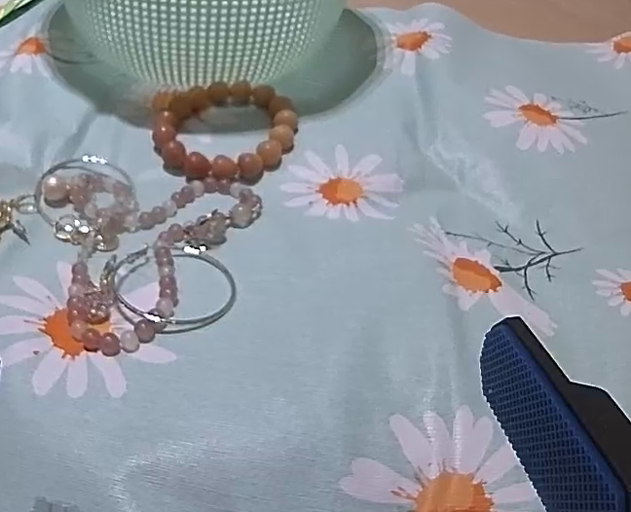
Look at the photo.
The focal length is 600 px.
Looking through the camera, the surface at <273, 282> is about twenty-two centimetres away.
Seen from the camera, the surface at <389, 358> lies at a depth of twenty centimetres.
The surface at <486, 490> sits seventeen centimetres from the camera.
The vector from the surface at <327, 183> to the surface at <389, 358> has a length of ten centimetres.
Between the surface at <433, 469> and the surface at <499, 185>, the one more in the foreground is the surface at <433, 469>.
